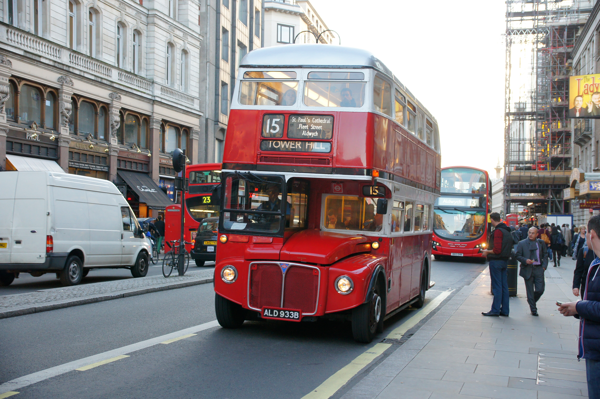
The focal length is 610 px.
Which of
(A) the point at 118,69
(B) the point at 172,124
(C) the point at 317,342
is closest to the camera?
(C) the point at 317,342

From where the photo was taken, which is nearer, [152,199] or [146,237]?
[146,237]

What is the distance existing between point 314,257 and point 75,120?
23.0 m

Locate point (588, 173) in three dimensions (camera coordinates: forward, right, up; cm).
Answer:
(2725, 1296, 116)

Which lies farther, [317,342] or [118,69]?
[118,69]

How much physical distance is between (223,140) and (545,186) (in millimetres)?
30085

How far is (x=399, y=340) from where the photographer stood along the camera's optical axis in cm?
828

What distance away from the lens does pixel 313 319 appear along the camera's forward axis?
7.62 meters

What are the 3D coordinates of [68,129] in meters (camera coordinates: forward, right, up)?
(26.61, -10.18, 3.06)

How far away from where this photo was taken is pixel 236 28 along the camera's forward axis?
150 ft

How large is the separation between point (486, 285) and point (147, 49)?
24.6m

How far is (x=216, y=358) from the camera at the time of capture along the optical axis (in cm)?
680

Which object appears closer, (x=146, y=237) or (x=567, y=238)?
(x=146, y=237)

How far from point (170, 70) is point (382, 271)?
101 feet

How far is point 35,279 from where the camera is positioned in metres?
16.3

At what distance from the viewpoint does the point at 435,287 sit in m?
16.0

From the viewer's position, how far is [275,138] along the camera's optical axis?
27.2 feet

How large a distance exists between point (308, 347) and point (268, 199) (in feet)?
6.64

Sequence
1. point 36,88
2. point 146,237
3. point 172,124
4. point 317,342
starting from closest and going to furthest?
1. point 317,342
2. point 146,237
3. point 36,88
4. point 172,124

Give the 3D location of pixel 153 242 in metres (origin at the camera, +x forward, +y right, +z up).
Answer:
(27.72, -6.69, -1.99)

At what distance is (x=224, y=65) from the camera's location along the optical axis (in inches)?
1716

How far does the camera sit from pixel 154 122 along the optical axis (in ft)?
112

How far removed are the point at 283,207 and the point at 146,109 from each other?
27.0 metres
